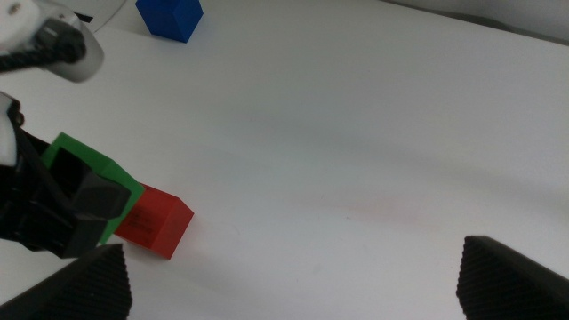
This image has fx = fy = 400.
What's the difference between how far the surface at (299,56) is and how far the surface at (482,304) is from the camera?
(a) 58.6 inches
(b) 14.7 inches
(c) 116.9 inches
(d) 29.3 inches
(b) 14.7 inches
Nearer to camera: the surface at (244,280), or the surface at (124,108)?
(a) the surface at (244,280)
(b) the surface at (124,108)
(a) the surface at (244,280)
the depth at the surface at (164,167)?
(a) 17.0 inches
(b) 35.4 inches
(a) 17.0 inches
